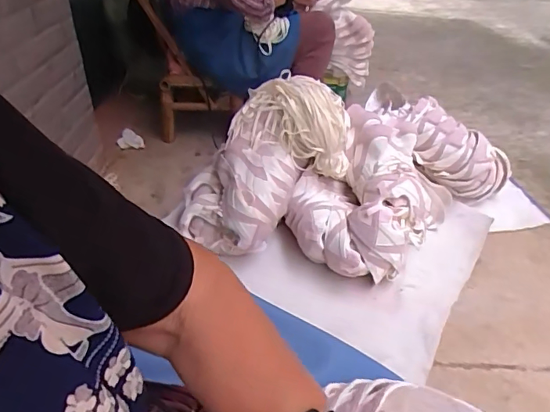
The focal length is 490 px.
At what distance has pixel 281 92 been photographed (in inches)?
45.42

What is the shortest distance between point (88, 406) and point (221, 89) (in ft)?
4.548

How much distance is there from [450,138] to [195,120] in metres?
0.808

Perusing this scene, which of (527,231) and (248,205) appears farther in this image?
(527,231)

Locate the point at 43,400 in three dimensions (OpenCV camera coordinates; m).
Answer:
(-0.098, 0.082, 0.206)

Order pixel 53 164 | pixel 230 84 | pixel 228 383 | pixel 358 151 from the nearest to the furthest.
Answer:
1. pixel 53 164
2. pixel 228 383
3. pixel 358 151
4. pixel 230 84

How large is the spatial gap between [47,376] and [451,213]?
1.301 metres

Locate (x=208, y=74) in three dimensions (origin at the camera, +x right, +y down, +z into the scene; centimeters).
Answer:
(-20.6, -40.8, 150.9)

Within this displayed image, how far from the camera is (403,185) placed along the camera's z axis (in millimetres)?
1116

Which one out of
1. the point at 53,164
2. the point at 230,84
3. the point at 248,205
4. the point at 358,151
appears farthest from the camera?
the point at 230,84

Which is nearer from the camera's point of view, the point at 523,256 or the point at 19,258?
the point at 19,258

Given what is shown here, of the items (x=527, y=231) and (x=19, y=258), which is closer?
(x=19, y=258)

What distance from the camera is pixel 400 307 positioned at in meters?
1.106

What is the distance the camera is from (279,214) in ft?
3.823

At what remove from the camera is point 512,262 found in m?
1.244

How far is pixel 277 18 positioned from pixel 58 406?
1.354 metres

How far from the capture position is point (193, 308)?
32.1 cm

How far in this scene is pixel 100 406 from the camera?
0.231m

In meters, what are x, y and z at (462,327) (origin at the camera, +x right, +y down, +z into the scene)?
(0.410, 0.266, 1.072)

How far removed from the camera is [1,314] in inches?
7.70

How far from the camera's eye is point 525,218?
1.404 metres

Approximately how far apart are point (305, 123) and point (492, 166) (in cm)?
57.9

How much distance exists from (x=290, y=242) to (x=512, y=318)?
0.544 meters
